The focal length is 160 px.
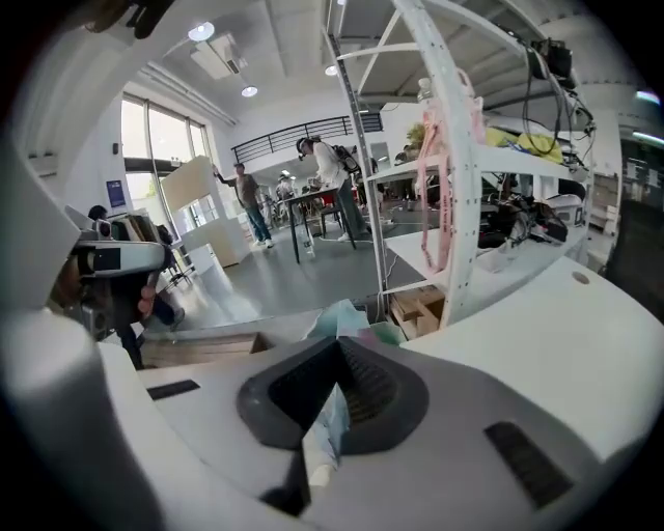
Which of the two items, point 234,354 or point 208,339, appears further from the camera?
point 208,339

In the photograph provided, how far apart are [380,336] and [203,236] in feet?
10.028

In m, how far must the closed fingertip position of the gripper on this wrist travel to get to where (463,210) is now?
0.304

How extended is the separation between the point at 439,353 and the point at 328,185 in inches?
75.19

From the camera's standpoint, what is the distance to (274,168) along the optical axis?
5426 mm

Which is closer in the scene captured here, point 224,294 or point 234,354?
point 234,354

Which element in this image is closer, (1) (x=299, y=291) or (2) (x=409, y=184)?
(1) (x=299, y=291)

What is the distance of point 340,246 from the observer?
2.052 meters

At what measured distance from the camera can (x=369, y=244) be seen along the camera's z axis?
192.0 cm

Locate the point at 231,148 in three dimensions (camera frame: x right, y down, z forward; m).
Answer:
(-4.153, -4.427, 4.794)

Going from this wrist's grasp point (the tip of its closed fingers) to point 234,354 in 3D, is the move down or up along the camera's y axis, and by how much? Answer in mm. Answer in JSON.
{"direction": "down", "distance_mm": 617}

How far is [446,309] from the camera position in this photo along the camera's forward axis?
0.335m

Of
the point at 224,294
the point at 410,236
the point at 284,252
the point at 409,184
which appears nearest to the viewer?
the point at 410,236

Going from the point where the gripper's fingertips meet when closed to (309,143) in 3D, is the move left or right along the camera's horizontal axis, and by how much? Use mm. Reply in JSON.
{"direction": "left", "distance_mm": 305}

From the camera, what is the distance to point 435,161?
0.865 feet

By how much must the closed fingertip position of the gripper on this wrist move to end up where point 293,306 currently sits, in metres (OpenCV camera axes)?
(-0.310, 0.299, 1.010)

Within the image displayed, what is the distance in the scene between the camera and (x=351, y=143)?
526.7 cm

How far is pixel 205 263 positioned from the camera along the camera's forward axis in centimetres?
264.0

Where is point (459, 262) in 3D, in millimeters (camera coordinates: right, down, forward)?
(254, 8, 273)

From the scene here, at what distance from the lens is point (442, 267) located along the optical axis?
1.115ft

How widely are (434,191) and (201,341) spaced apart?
3.999m

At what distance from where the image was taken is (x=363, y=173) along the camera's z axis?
727 millimetres

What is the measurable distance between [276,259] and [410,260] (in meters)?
1.940

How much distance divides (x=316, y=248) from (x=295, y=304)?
3.799ft

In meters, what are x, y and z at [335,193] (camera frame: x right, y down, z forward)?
(-0.001, -0.776, 1.757)

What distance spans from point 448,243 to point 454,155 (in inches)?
7.11

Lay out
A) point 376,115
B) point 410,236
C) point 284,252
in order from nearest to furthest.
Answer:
point 410,236, point 284,252, point 376,115
